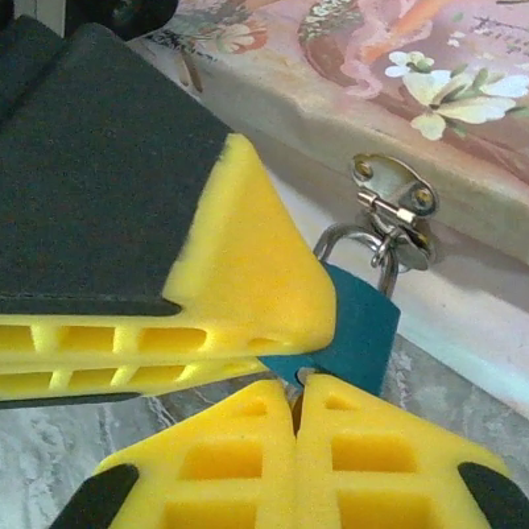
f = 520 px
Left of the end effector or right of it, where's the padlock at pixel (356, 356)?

right

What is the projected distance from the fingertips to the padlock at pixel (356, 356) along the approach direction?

0.8cm

